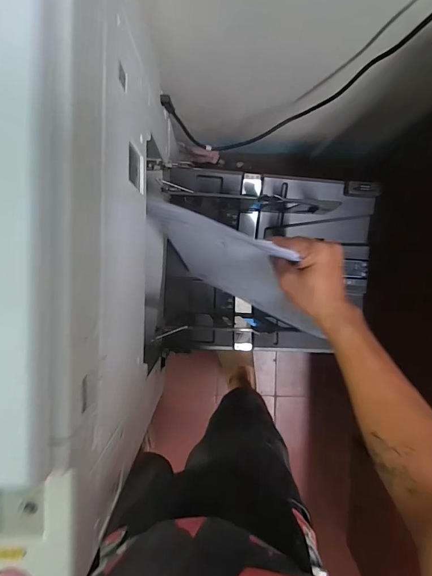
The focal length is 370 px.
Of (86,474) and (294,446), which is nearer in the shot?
(86,474)

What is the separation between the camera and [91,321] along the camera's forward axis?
30.6cm

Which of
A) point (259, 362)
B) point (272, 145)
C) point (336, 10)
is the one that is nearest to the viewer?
point (336, 10)

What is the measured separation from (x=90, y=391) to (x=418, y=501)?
29.8cm

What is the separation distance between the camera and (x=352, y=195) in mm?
782

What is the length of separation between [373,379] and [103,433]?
0.272 meters

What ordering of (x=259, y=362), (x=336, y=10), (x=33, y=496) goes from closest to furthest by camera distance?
1. (x=33, y=496)
2. (x=336, y=10)
3. (x=259, y=362)

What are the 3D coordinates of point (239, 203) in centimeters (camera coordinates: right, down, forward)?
(5.2, -18.8, 80.2)

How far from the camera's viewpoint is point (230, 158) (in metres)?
1.210

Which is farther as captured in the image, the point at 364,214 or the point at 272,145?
the point at 272,145

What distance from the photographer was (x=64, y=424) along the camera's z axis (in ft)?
0.858

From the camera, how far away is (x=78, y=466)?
0.287 m

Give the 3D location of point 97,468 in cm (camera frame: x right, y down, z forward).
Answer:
(-10.6, 16.2, 33.7)

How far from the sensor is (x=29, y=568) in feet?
0.955

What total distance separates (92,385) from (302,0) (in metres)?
0.630

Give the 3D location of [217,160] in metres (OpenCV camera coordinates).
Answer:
(0.006, -0.426, 1.210)

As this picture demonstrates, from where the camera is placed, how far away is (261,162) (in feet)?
3.926

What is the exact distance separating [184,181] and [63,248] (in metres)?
0.552

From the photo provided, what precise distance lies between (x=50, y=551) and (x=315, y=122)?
107.7cm

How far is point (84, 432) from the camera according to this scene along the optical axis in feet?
0.979

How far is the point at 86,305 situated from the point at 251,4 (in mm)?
569

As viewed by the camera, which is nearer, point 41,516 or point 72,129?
point 72,129

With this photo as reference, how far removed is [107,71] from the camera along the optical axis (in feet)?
1.099
